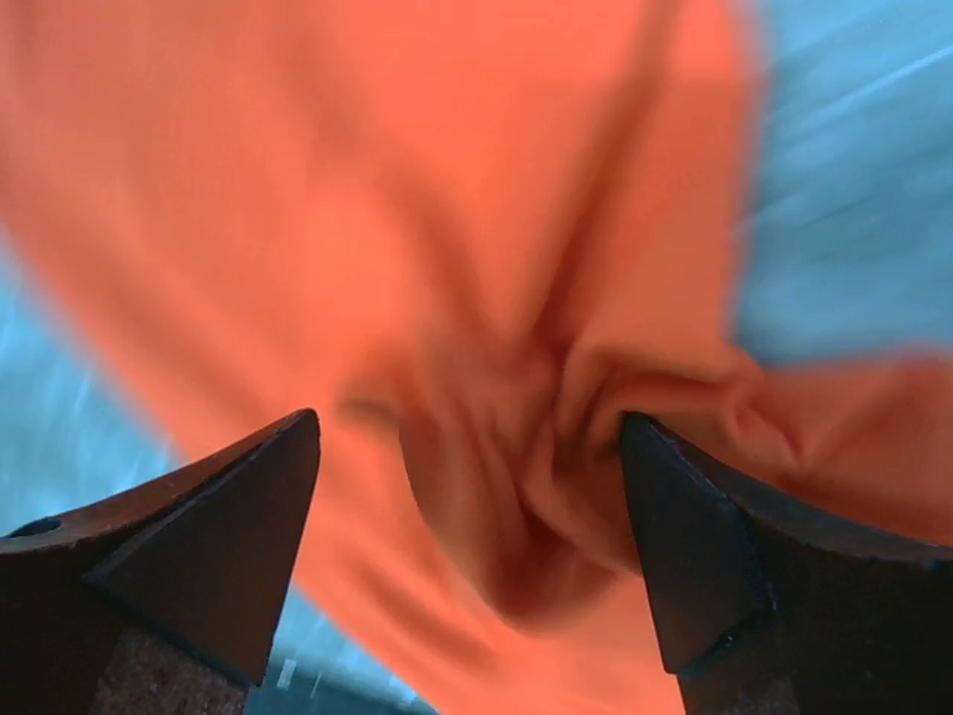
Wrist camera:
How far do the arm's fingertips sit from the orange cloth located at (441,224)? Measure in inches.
about 2 inches
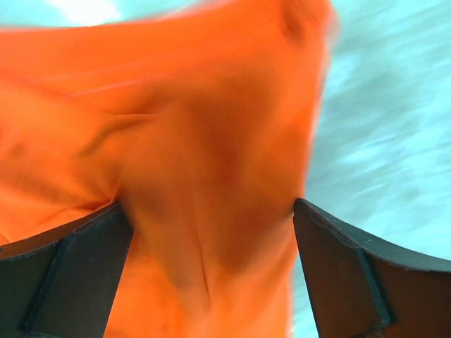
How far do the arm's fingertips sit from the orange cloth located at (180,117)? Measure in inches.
about 2 inches
